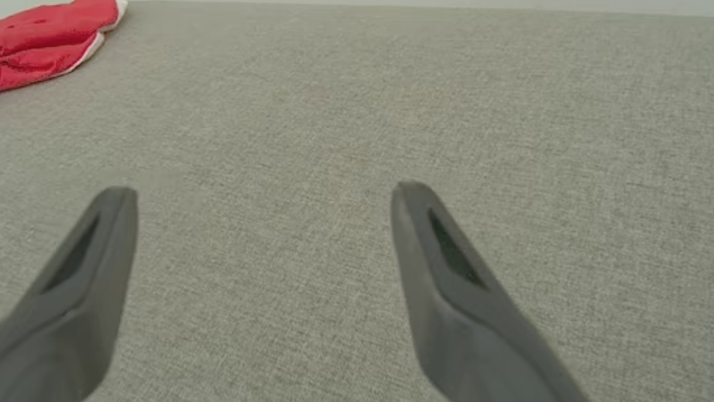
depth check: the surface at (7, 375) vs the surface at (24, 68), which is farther The surface at (24, 68) is more distant.
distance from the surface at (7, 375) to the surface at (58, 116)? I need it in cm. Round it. I get 33 cm.
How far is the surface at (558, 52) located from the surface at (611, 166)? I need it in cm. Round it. It's about 10 cm.
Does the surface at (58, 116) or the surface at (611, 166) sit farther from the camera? The surface at (58, 116) is deeper.
